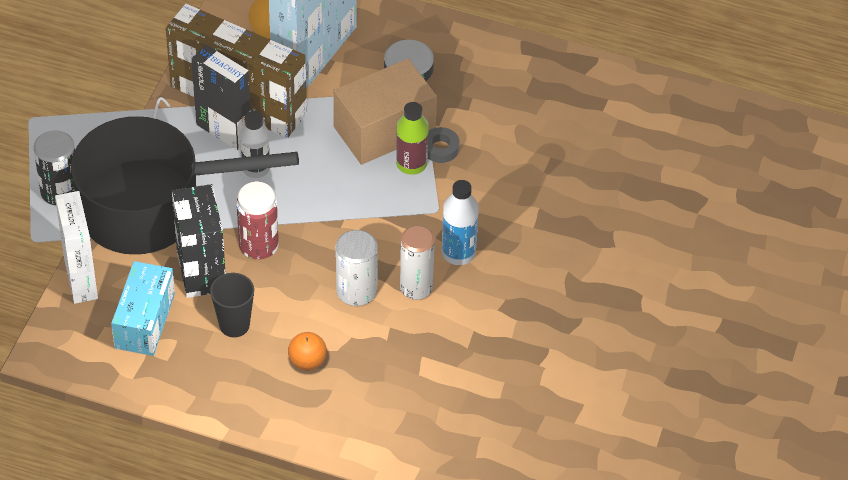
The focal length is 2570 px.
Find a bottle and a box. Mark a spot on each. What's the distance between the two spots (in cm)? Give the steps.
Bottle: at (412, 140), depth ~ 421.8 cm
Box: at (143, 308), depth ~ 402.4 cm
Gap across the image ~ 50.0 cm
Depth gap = 421.8 - 402.4 = 19.4 cm
Total distance = sqrt(gap across the image**2 + depth gap**2) = sqrt(50.0**2 + 19.4**2) = 53.6 cm
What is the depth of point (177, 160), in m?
4.248
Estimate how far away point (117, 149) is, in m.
4.251
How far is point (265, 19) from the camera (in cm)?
441.4
